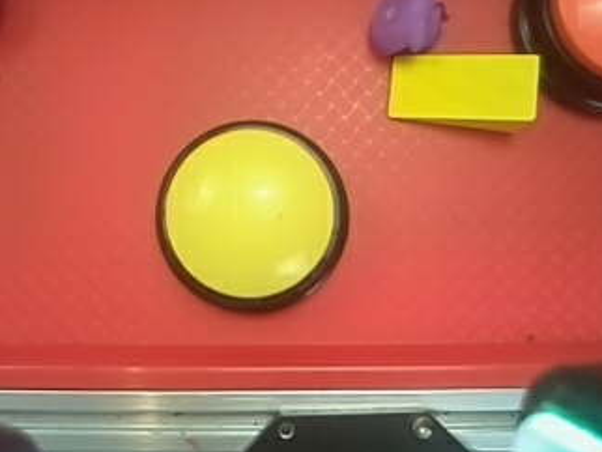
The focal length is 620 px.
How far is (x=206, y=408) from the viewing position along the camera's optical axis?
0.927 feet

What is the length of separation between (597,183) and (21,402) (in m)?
0.294

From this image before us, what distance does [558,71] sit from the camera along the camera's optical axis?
0.282 metres

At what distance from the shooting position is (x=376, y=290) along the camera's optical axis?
0.948 feet

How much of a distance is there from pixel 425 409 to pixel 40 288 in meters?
0.187

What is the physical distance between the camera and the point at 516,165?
29.6 cm

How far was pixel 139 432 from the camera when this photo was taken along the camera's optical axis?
0.281 metres

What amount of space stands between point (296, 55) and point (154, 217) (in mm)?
103

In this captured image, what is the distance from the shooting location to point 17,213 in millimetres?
289

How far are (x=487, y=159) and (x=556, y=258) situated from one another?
0.058 m

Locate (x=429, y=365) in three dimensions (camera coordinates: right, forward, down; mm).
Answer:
(59, 280, 64)

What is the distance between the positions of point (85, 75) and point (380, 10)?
14.3cm

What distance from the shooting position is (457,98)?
0.283m

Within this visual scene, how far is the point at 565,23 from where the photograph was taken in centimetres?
26.7

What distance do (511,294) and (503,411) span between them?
0.182ft

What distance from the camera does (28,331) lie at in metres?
0.284

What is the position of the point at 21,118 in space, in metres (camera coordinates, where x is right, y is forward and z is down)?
(-0.134, 0.292, -0.052)

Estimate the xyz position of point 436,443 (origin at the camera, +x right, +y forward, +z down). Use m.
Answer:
(0.059, 0.266, 0.095)
